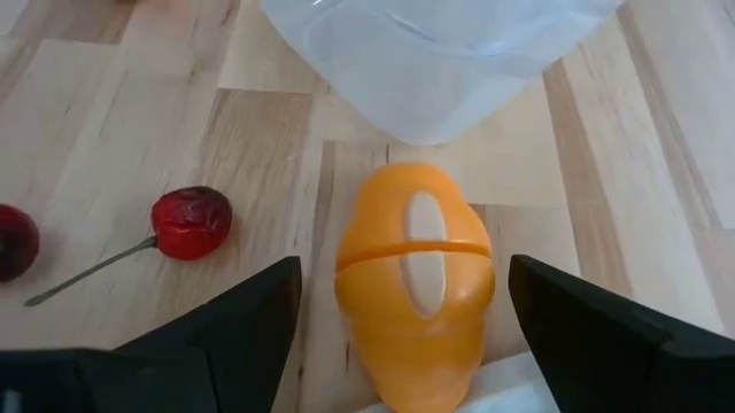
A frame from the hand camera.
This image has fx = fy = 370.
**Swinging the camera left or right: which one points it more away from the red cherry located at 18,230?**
right

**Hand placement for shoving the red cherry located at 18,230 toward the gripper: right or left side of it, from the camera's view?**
left

